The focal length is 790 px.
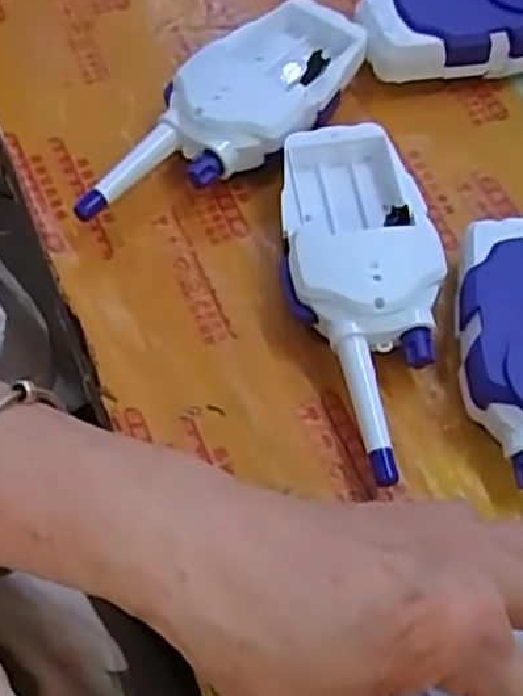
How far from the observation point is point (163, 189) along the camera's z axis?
39.7 centimetres

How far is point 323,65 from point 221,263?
10.9 centimetres

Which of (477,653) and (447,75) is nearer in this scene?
(477,653)

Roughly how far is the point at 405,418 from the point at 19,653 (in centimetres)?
17.4

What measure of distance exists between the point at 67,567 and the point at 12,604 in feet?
0.293

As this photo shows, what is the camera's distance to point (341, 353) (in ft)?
1.054

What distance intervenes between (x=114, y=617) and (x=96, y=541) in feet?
0.436

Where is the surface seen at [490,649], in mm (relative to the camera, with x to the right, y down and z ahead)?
(57, 75, 190)

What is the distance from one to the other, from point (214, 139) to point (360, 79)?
0.098m

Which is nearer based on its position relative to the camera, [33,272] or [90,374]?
[90,374]

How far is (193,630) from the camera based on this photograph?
0.203 m

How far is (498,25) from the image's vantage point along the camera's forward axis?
1.294 ft

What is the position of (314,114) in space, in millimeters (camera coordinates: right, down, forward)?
(26, -112, 388)

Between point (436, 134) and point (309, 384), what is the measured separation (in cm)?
16.5

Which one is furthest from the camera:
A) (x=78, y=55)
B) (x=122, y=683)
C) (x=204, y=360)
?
(x=78, y=55)

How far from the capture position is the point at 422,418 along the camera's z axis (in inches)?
12.88

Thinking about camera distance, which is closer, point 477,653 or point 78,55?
point 477,653

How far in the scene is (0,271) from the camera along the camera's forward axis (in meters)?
0.463

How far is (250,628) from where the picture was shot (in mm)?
196

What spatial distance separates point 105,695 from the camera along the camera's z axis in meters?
0.293

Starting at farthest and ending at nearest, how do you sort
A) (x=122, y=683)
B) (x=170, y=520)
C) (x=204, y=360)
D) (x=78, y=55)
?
(x=78, y=55) → (x=204, y=360) → (x=122, y=683) → (x=170, y=520)

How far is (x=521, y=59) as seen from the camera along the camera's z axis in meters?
0.411

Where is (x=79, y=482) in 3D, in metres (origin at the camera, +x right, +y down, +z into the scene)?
(-0.050, 0.037, 0.216)
